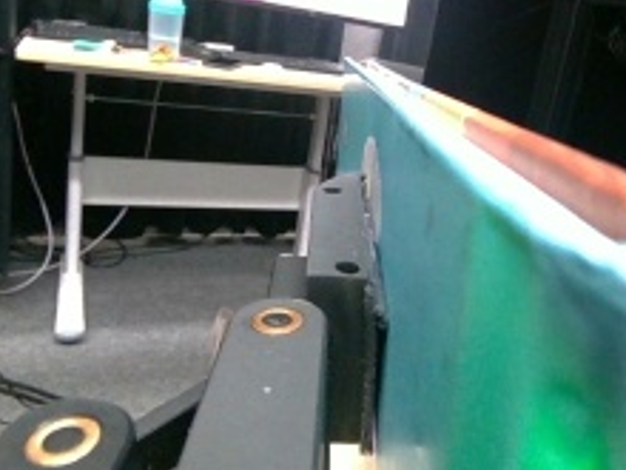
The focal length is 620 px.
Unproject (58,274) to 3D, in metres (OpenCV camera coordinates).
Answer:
(-0.769, 0.118, 1.929)

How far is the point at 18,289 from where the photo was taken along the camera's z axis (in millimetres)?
1832

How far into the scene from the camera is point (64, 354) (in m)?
1.566

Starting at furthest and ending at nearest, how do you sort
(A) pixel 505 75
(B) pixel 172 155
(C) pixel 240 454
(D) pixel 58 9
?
(B) pixel 172 155
(D) pixel 58 9
(A) pixel 505 75
(C) pixel 240 454

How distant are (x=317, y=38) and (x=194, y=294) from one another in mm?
911

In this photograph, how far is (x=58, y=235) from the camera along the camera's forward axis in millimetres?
2030

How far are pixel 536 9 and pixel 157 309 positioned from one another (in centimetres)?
130.7

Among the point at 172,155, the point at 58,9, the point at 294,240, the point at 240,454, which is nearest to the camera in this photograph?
the point at 240,454

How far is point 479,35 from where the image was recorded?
1.468 m

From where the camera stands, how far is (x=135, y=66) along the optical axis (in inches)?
54.95

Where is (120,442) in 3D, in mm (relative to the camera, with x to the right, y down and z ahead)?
(-19, 20, 63)

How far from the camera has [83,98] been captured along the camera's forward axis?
168.0cm

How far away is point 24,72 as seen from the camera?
1.694 m

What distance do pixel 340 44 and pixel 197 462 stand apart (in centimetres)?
207.3

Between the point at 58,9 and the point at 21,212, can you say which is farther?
the point at 21,212

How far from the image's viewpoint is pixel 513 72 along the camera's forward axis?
4.860 ft

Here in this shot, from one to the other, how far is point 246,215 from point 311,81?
0.870 meters

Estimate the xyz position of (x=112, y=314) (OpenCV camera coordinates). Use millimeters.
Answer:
(-556, 220, 1773)

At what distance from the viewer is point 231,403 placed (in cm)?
6.6

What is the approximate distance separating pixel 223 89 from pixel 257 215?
62.3 centimetres

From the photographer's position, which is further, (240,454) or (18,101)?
(18,101)

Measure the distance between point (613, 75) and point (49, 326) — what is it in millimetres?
1541
